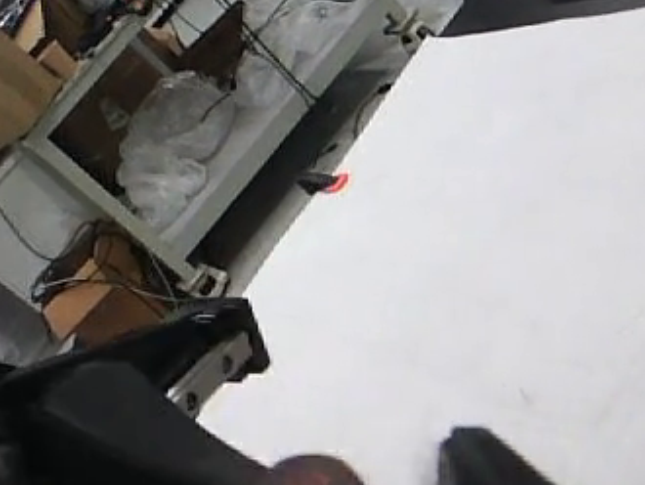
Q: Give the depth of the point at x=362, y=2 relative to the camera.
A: Its depth is about 232.9 centimetres.
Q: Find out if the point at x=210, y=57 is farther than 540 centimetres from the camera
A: no
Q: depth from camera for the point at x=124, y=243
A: The depth is 239.7 centimetres.
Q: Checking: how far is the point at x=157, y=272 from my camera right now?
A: Roughly 239.2 centimetres.
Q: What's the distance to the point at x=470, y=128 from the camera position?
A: 68.8 centimetres from the camera.
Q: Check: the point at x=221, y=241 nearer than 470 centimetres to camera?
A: yes
